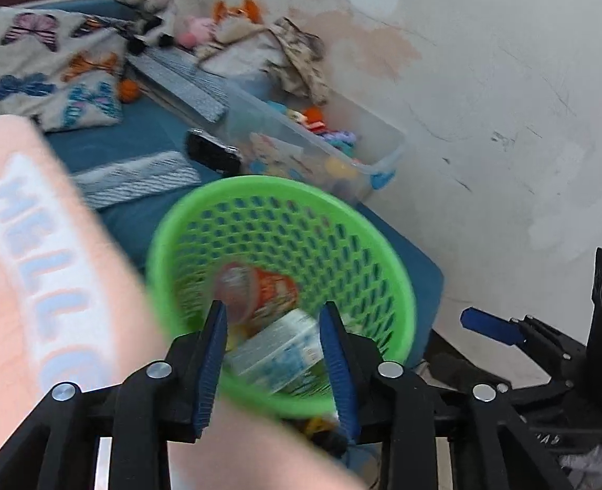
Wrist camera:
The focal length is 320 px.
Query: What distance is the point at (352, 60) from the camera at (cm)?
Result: 79.7 cm from the camera.
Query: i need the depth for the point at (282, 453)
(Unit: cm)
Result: 20.2 cm, roughly.
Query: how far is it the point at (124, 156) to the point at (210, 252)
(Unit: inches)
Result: Roughly 22.8 in.
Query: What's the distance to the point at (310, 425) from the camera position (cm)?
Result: About 48.3 cm from the camera.
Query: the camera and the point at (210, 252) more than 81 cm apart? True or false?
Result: False
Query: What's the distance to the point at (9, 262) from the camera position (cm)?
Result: Looks like 20.0 cm.
